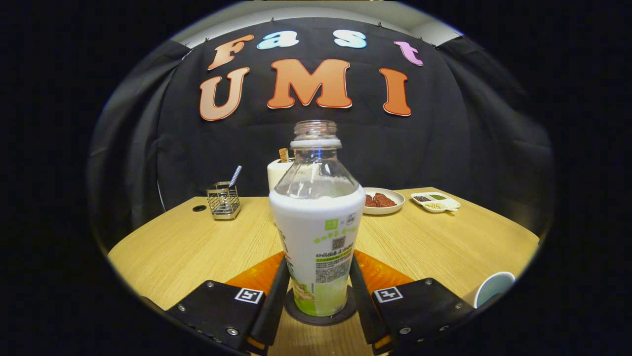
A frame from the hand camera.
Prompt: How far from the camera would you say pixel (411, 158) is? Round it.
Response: about 67 centimetres

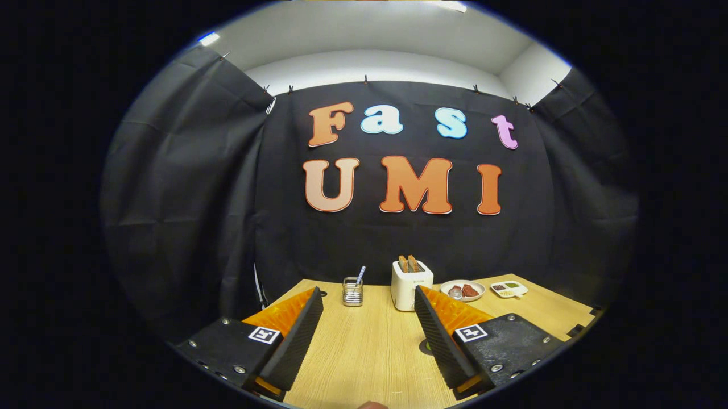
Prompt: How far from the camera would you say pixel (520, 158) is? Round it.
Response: about 82 centimetres

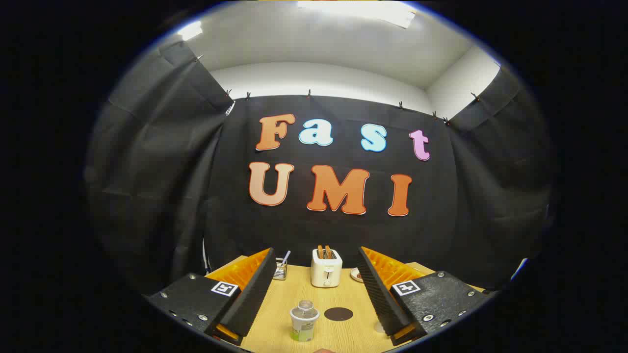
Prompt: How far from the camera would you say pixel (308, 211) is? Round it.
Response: about 90 centimetres

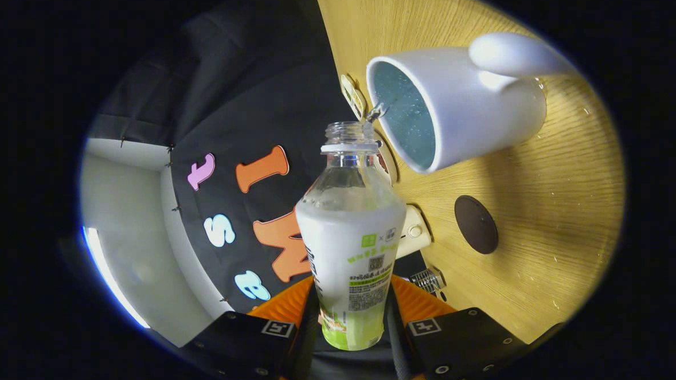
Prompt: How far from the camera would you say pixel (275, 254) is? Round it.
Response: about 81 centimetres

